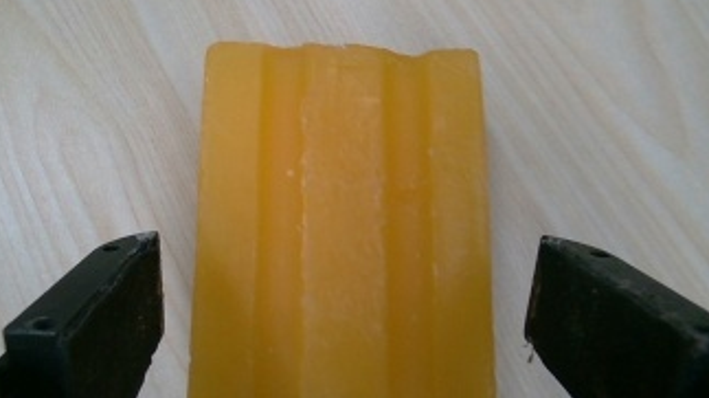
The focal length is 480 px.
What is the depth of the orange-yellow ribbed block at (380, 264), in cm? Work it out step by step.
True size ≈ 6.8 cm
Opposite edges: (198, 264), (488, 264)
Size in pixels = 488 - 198 = 290 px
Depth = focal length * true size / size in pixels = 480 * 6.8 / 290 = 11.3 cm
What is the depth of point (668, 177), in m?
0.153
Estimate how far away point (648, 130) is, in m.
0.154
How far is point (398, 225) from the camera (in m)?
0.114
